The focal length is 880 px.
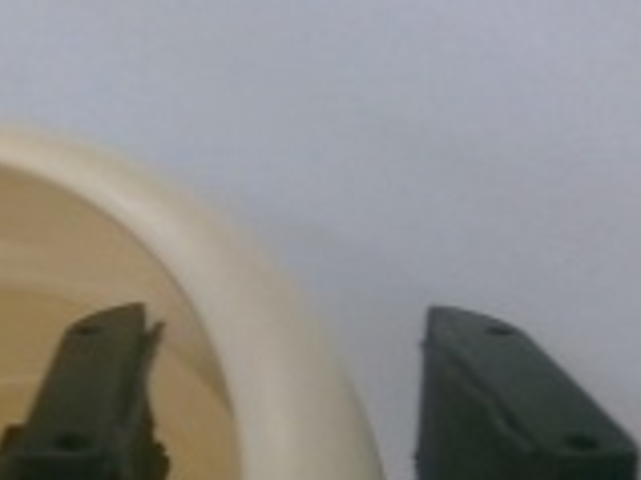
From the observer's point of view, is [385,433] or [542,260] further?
[542,260]

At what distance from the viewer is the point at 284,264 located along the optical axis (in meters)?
0.20

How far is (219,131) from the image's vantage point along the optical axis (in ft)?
0.74

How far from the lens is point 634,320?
0.647ft

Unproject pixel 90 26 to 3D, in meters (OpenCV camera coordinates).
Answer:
(-0.066, -0.061, 0.250)

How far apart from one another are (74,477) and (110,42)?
0.20 m

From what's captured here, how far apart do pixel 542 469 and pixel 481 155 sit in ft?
0.52

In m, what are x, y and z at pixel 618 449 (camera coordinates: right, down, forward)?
(0.024, 0.017, 0.073)

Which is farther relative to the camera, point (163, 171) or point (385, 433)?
point (163, 171)

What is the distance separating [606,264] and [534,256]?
1.6 centimetres

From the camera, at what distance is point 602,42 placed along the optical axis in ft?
0.82

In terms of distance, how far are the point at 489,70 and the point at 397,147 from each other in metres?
0.04

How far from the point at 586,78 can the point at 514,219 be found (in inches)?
2.03

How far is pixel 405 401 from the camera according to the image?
183 mm

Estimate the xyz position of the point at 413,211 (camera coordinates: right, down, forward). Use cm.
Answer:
(2.1, -0.6, 21.3)

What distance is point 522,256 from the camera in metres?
0.21

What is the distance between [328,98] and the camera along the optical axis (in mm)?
234

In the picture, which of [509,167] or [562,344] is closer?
[562,344]

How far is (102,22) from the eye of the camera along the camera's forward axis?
0.822 feet

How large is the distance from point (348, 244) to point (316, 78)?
5.5 cm

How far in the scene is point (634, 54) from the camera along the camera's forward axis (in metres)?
0.25
